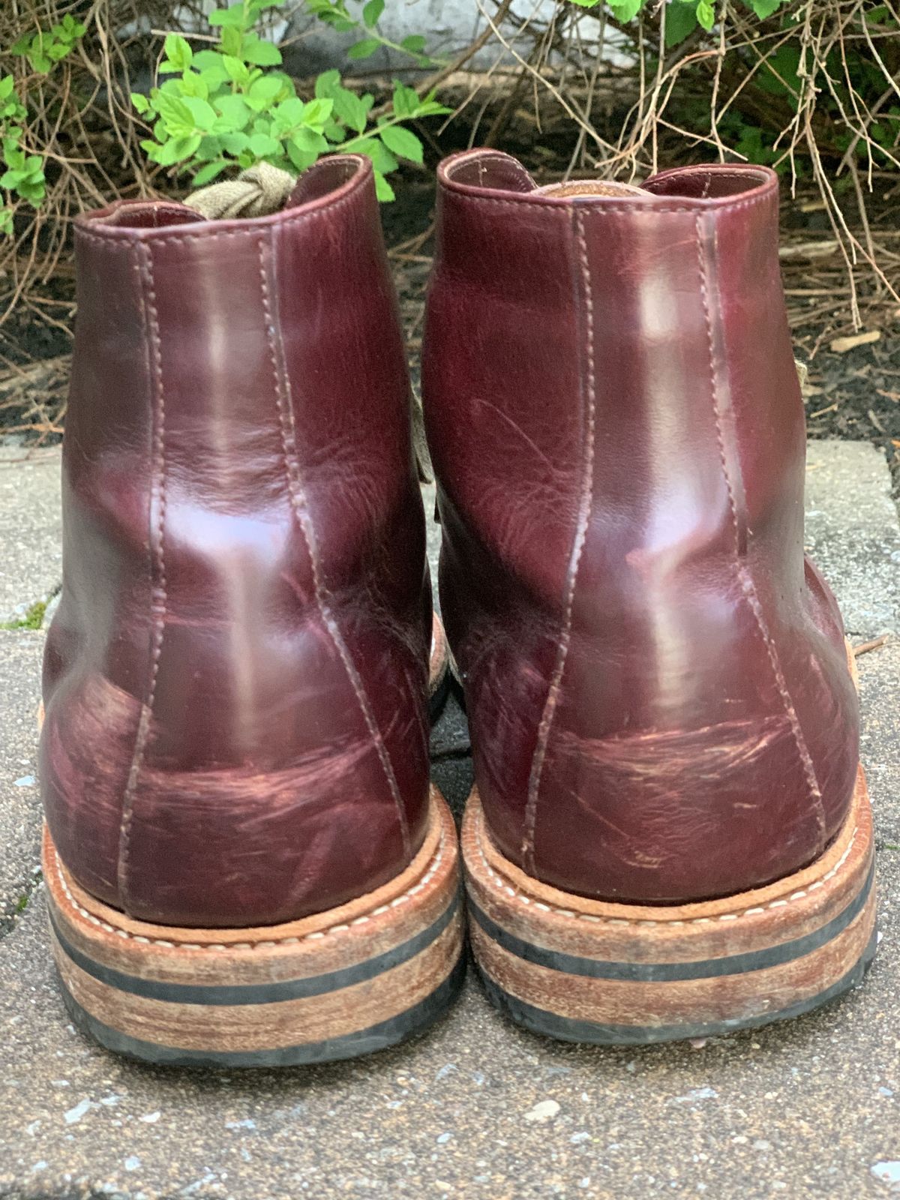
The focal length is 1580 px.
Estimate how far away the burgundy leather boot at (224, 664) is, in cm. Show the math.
Endpoints: (184, 206), (270, 1065)
True size: about 14.8 cm
Apparent size = sqrt((270 - 184)^2 + (1065 - 206)^2) = 863 px
Distance = focal length * true size / apparent size = 1580 * 14.8 / 863 = 27.1 cm
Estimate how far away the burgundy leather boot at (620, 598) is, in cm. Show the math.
Endpoints: (603, 183), (681, 1041)
True size: about 14.8 cm
Apparent size = sqrt((681 - 603)^2 + (1041 - 183)^2) = 862 px
Distance = focal length * true size / apparent size = 1580 * 14.8 / 862 = 27.1 cm
